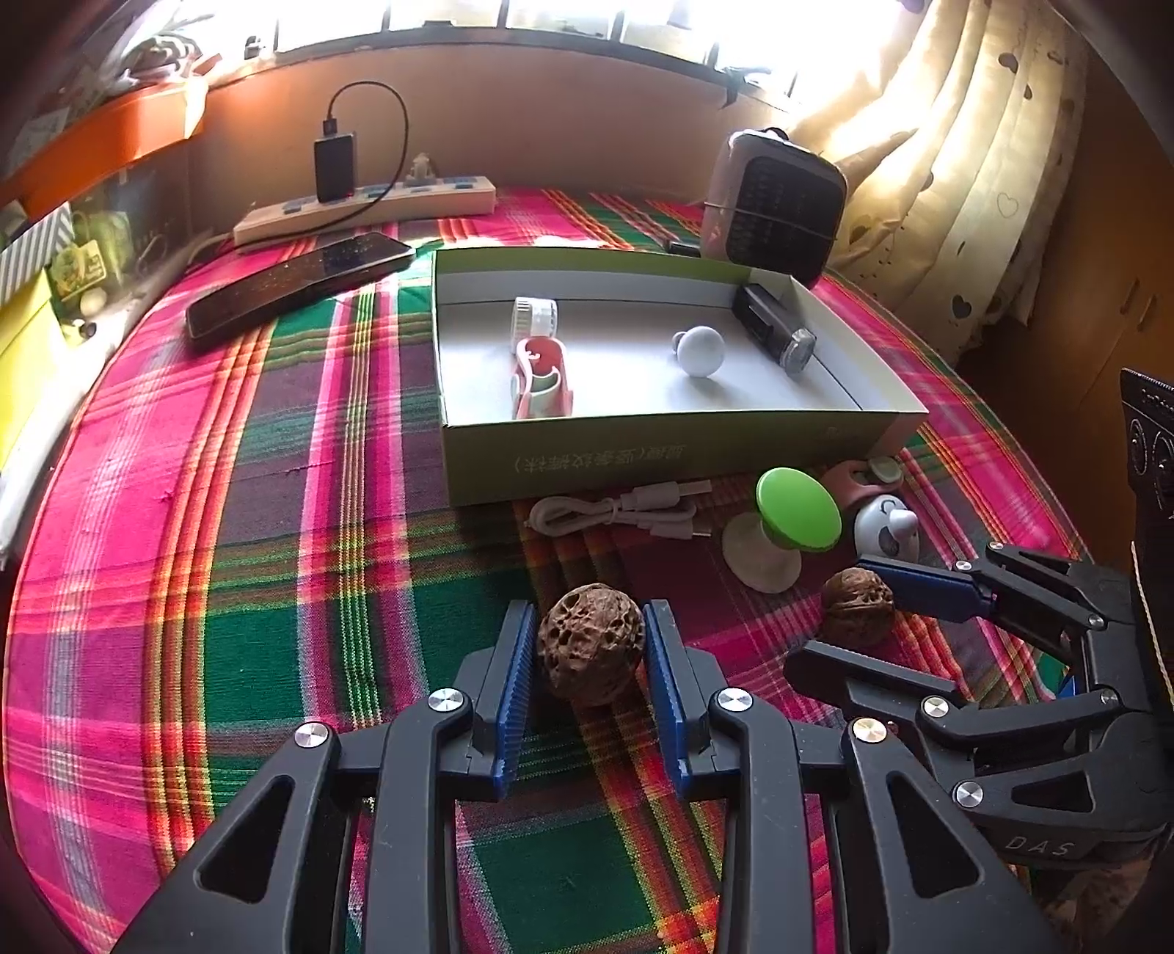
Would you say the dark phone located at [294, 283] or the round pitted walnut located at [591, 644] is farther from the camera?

the dark phone

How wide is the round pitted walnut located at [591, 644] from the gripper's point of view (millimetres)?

26mm

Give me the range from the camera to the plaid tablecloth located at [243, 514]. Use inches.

5.1in

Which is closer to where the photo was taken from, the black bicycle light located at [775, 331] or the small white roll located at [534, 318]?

the small white roll

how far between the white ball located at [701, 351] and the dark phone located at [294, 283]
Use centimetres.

24.5cm

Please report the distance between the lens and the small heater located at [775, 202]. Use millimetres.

273mm

